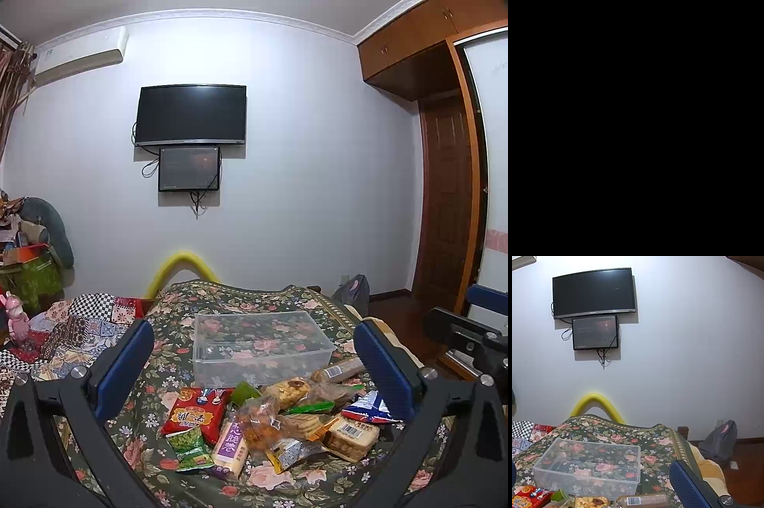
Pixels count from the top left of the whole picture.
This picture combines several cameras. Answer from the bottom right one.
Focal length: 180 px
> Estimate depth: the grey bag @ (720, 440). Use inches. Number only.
55.5
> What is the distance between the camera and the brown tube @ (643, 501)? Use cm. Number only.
33.1
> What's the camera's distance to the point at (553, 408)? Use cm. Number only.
163.7
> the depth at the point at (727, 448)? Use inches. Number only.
54.4
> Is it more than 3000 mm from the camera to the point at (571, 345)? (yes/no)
No
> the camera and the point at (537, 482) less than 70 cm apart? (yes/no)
Yes
